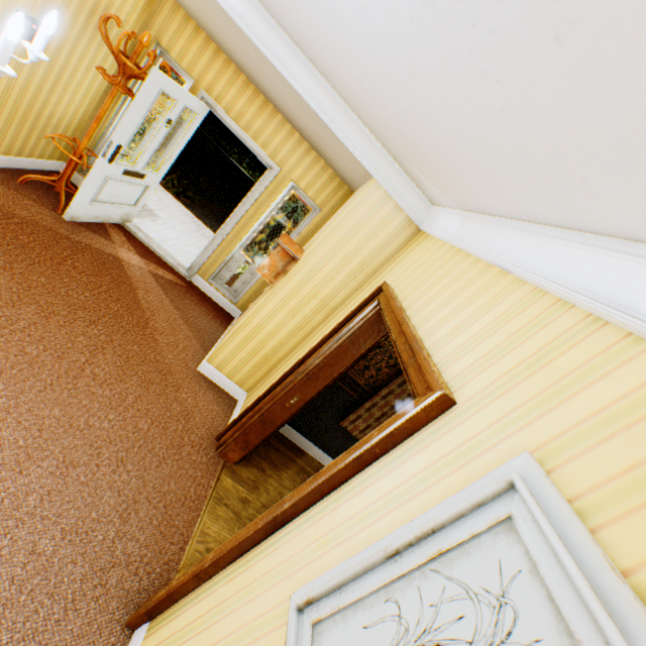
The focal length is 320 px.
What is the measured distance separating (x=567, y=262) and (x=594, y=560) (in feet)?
3.36

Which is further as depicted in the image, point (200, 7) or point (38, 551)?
point (200, 7)

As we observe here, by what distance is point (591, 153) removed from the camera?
873 millimetres

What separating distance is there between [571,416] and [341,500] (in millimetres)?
945

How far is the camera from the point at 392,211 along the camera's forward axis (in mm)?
3240

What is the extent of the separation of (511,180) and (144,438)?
130 inches

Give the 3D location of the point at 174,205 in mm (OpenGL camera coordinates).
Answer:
(-3216, 2540, -6977)

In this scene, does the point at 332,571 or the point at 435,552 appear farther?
the point at 332,571

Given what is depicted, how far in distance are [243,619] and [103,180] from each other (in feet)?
15.2

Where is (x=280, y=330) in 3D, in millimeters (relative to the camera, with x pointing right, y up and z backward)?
(-503, -89, -3787)

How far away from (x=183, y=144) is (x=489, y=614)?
5.54m

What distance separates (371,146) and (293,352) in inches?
89.6

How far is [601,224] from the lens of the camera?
109 cm

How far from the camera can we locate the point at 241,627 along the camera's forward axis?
134 cm

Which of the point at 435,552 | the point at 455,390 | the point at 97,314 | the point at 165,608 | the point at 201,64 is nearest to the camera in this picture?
the point at 435,552

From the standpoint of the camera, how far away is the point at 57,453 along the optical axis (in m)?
2.34

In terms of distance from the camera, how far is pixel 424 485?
3.74 ft

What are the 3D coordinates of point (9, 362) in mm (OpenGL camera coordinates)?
(-2450, -312, -2525)

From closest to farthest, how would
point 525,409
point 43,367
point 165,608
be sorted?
point 525,409, point 165,608, point 43,367

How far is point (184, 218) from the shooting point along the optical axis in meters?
6.89

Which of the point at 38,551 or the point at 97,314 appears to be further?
the point at 97,314

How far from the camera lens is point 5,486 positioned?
203 centimetres

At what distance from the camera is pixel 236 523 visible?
299 centimetres
